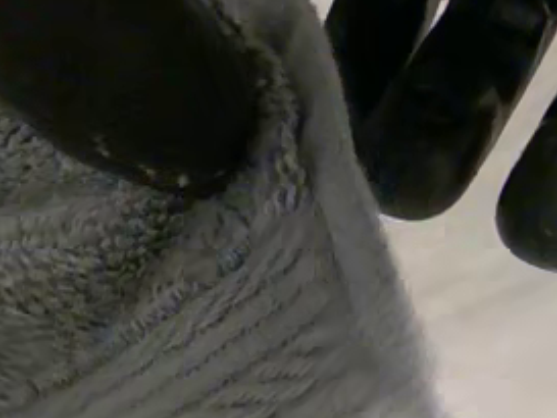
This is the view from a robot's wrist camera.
If you measured straight from the point at (462, 312) to the point at (551, 398) with a ruler, what would you get? Use a full sentence. -> Between the point at (462, 312) and the point at (551, 398), the distance is 10 cm.
From this vantage point, how far off is the point at (496, 166)? Use a full sentence. -> Along the camera's viewing axis, the point at (496, 166) is 65 cm out.
Depth estimate for the point at (456, 337), please. Use a full sentence. -> In camera coordinates, the point at (456, 337) has a depth of 64 cm.
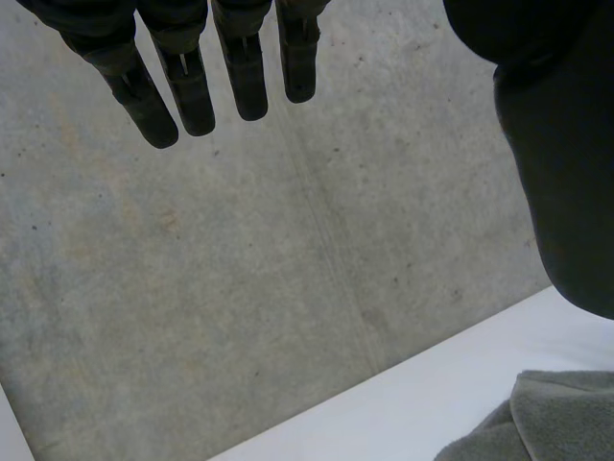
If you measured straight from the point at (222, 440) to the point at (331, 103) with a ruler, what would you get? Use a full sentence. -> Between the point at (222, 440) and the point at (331, 103), the distance is 63 cm.
From this vantage point, how far off is the point at (238, 174)? Use a full sentence. -> Along the camera's viewing axis, the point at (238, 174) is 66 cm out.
Depth estimate for the point at (157, 402), please. Use a full sentence. -> In camera coordinates, the point at (157, 402) has a depth of 63 cm.
